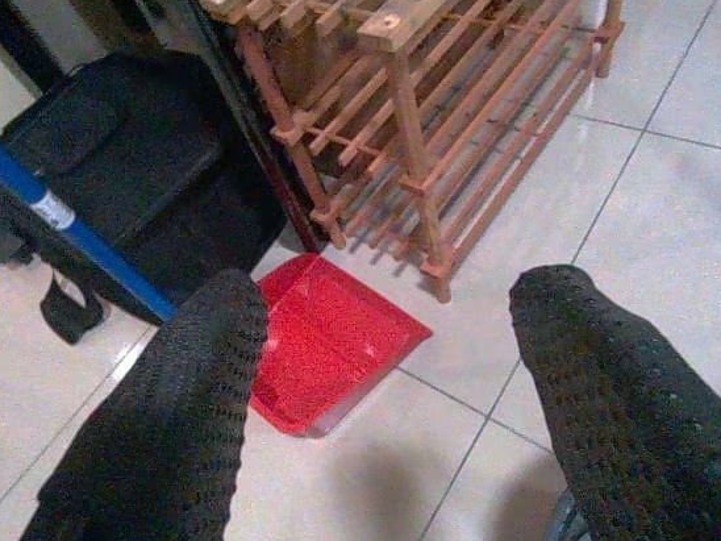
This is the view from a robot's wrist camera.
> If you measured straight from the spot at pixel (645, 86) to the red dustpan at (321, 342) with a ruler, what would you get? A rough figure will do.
About 26 inches
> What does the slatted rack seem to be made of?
Wood
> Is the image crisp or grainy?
Grainy and a bit soft
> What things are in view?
Slatted wooden rack, red dustpan, blue pole, black bag-like object, tiled floor, black gripper fingers
